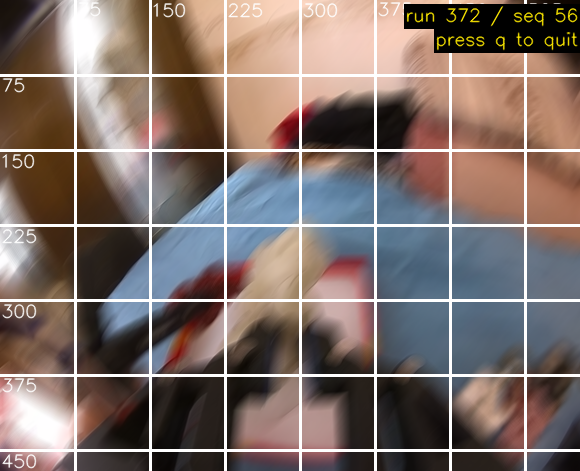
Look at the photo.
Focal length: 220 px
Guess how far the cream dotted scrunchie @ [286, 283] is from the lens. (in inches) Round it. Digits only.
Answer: 4
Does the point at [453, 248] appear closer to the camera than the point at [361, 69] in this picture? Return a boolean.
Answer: True
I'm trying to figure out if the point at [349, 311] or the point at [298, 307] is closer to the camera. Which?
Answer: point at [298, 307]
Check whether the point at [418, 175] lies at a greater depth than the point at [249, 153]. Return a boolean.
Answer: False
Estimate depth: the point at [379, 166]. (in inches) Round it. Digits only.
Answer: 19
